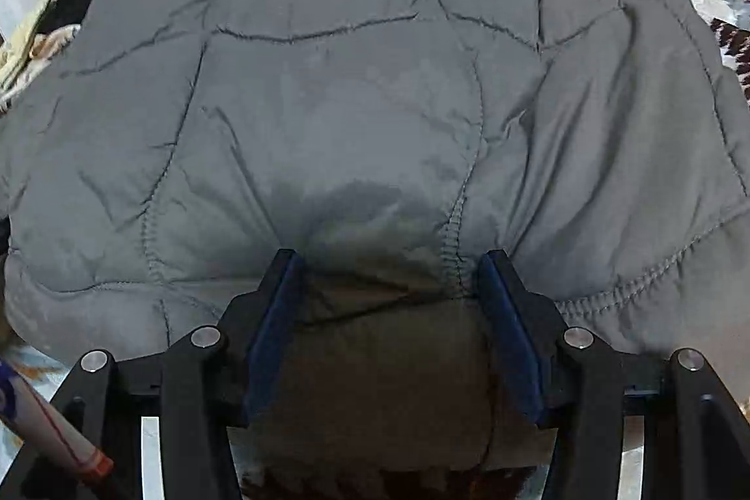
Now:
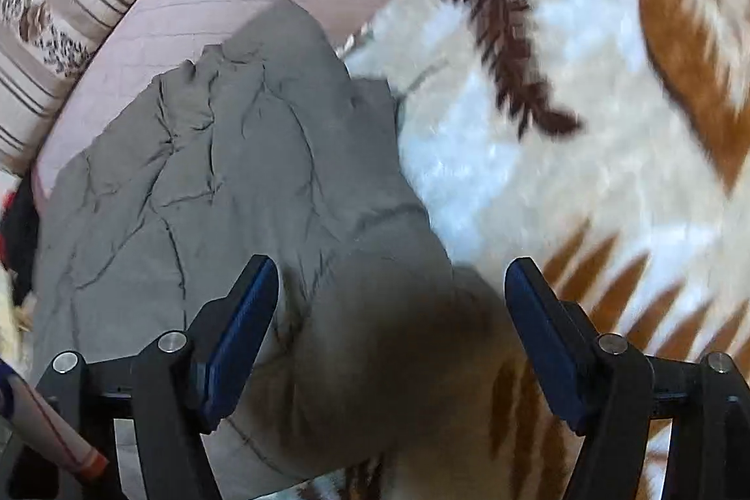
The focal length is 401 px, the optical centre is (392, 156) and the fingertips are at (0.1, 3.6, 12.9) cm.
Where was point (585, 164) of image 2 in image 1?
out of view
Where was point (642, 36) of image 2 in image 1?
out of view
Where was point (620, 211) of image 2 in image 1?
out of view
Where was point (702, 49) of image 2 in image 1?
out of view
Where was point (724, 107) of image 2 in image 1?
out of view
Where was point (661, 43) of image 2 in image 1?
out of view
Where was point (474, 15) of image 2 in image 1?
[743, 68]
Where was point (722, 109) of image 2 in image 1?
out of view
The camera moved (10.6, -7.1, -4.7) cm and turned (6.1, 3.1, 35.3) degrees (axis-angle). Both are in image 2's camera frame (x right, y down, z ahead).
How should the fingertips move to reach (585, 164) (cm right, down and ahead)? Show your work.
In image 1: out of view, so can't triangulate
Depth by eye ≈ 16.6 cm
Right of the camera ≈ 8.7 cm
Down from the camera ≈ 0.4 cm
From the fingertips = (right, down, depth) - fingertips = (8.7, 0.4, 16.6) - (0.1, 3.6, 12.9) = (8.6, -3.2, 3.7) cm
Between the fingers? no
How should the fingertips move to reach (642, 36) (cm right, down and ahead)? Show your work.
In image 1: out of view, so can't triangulate
Depth by eye ≈ 18.0 cm
Right of the camera ≈ 13.6 cm
Down from the camera ≈ -6.5 cm
From the fingertips = (right, down, depth) - fingertips = (13.6, -6.5, 18.0) - (0.1, 3.6, 12.9) = (13.5, -10.1, 5.1) cm
Between the fingers? no
